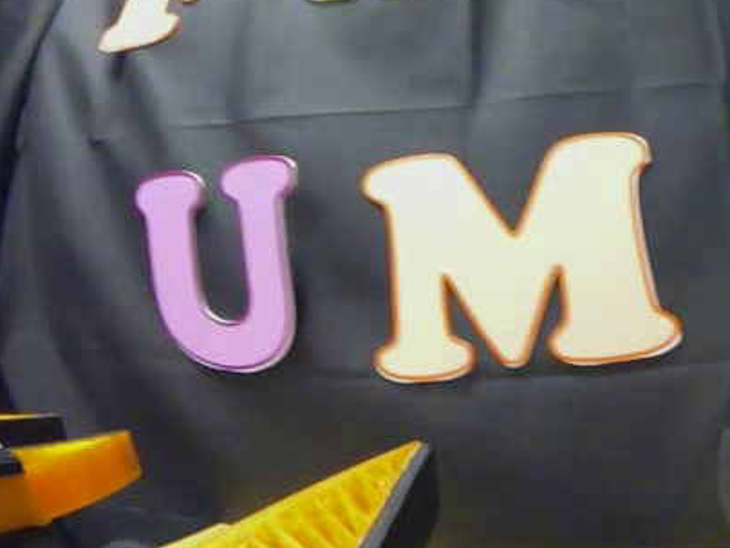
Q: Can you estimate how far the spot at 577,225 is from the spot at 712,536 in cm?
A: Roughly 50.1 centimetres.
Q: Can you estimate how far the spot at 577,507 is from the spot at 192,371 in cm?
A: Roughly 59.8 centimetres.
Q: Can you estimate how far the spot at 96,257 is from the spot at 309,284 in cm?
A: Roughly 41.3 centimetres.
